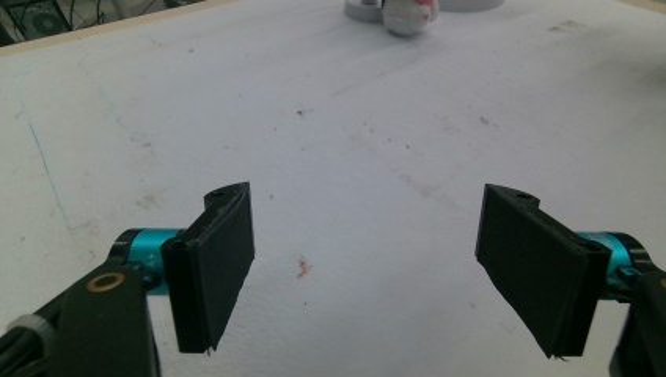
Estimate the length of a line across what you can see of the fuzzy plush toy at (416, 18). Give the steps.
Physical size ≈ 5.3 cm
Edges: (384, 18), (435, 18)
Apparent size = 435 - 384 = 51 px
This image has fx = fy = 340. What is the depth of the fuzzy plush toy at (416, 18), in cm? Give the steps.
Distance = focal length × physical size / apparent size = 340 × 5.3 / 51 = 35.3 cm
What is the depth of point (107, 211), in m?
0.199
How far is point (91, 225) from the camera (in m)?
0.192
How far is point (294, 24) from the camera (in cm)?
38.4
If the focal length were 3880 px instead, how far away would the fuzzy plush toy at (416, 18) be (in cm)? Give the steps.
Distance = focal length × physical size / apparent size = 3880 × 5.3 / 51 = 403.2 cm
